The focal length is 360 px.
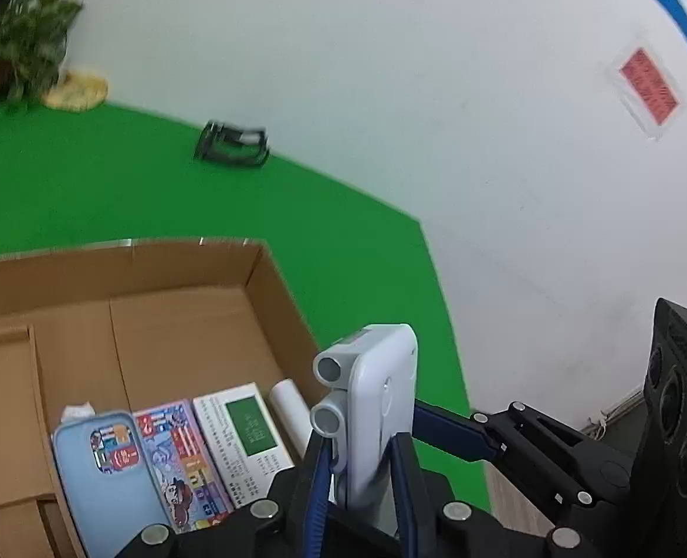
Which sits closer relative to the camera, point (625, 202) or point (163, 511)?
point (163, 511)

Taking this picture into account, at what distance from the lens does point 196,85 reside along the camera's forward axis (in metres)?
0.728

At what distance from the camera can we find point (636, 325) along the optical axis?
50.39 inches

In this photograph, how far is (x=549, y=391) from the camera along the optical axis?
1.590m

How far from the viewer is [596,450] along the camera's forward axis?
0.108 m

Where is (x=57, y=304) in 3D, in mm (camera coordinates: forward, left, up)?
(288, 295, -10)

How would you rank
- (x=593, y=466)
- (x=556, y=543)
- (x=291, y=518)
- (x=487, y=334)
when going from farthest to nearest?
(x=487, y=334) → (x=593, y=466) → (x=291, y=518) → (x=556, y=543)

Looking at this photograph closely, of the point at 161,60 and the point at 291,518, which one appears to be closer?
the point at 291,518

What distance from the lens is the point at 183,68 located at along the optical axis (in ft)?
2.277

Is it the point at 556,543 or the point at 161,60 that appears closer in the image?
the point at 556,543

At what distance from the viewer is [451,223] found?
992 mm

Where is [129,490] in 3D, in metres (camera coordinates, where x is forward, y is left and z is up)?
(0.197, 0.161, -0.146)

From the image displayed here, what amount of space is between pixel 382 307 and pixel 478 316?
0.759 metres

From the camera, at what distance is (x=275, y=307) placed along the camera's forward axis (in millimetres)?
390

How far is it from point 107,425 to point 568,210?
116.3cm

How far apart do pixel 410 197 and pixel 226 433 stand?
2.635ft

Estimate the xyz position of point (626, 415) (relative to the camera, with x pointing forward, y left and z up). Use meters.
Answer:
(1.561, -1.698, -0.733)

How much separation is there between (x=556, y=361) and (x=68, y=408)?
1722mm

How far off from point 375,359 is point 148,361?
11.66 inches

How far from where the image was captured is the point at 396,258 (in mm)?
751

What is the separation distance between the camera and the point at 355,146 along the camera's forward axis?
2.798 feet

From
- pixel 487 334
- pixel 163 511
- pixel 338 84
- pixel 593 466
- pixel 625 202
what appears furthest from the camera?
pixel 487 334

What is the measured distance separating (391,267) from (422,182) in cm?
32.7
